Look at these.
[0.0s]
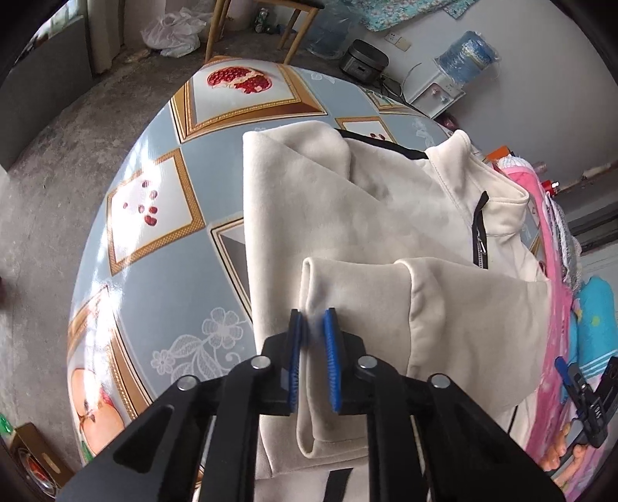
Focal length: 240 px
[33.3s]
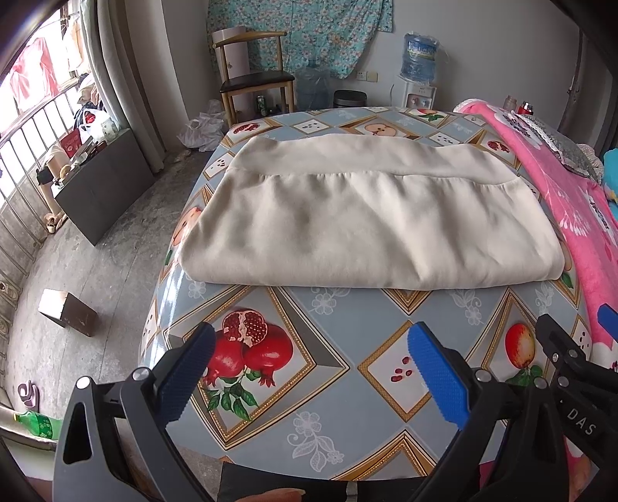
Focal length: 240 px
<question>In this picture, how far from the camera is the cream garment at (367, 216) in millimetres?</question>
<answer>~275 mm.</answer>
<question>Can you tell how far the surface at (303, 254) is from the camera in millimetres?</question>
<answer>~226 mm.</answer>
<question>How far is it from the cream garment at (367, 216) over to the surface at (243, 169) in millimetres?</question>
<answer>~184 mm.</answer>
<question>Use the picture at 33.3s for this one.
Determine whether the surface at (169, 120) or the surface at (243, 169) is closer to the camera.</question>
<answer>The surface at (243, 169).</answer>
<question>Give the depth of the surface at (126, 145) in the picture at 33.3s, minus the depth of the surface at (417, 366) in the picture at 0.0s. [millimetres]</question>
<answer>737 mm.</answer>
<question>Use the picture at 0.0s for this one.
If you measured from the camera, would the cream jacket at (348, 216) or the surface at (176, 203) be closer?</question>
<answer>The surface at (176, 203).</answer>
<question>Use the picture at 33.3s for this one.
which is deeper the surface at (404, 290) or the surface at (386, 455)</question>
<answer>The surface at (404, 290).</answer>
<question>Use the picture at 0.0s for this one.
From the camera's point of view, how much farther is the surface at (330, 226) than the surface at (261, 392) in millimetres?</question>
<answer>~74 mm.</answer>
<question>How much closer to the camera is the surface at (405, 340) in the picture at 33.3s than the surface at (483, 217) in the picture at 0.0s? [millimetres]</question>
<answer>50 mm.</answer>
